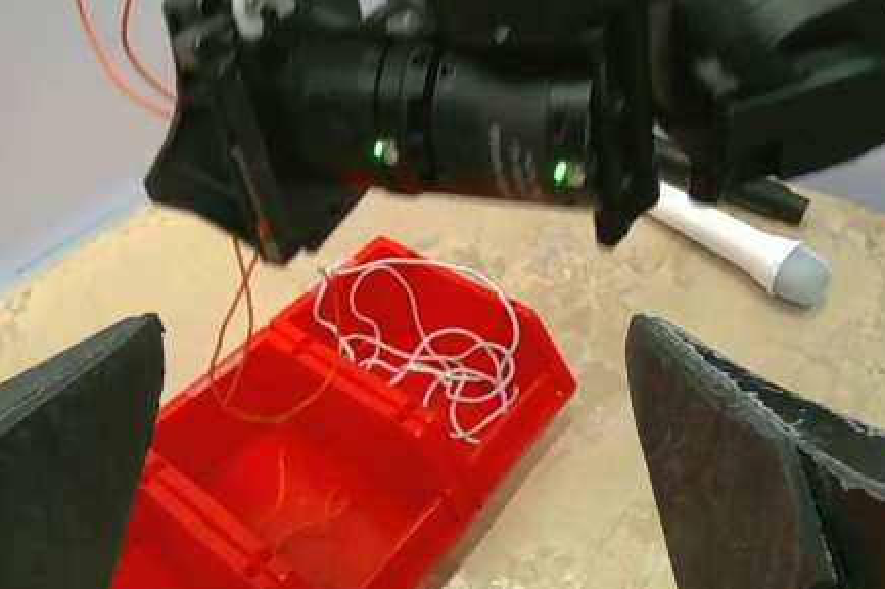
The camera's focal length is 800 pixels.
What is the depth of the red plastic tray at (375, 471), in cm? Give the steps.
True size ~ 18.1 cm
Opposite edges: (182, 392), (417, 582)
Size in pixels = sqrt((417 - 182)**2 + (582 - 392)**2) = 302 px
Depth = focal length * true size / size in pixels = 800 * 18.1 / 302 = 47.9 cm
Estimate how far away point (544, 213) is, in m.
0.763
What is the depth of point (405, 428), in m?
0.473
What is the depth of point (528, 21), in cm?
19.9
